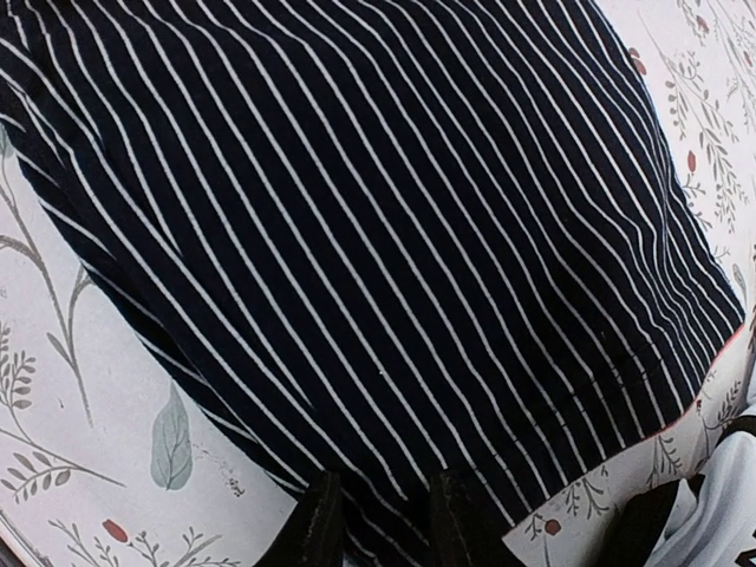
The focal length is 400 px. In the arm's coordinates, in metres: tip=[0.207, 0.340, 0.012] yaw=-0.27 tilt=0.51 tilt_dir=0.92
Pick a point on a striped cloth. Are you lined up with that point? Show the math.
Striped cloth: at (395, 229)
Spot straight below the gripper: (385, 486)
Gap right in the picture ≈ 0.004 m
Gap up in the picture ≈ 0.064 m
Picture right, in the arm's axes = (cos(yaw), sin(yaw)) = (cos(-0.27), sin(-0.27)) = (0.964, -0.267)
Picture up, in the arm's axes = (-sin(yaw), cos(yaw)) = (0.267, 0.964)
Move = gap right × picture right + gap up × picture up = 0.004 × (0.964, -0.267) + 0.064 × (0.267, 0.964) = (0.021, 0.061) m
Goal = tip + move = (0.207, 0.340) + (0.021, 0.061) = (0.228, 0.401) m
Distance to move = √(0.021² + 0.061²) = 0.065 m
Lined up (within 0.02 m)? 0.065 ≥ 0.02, so no
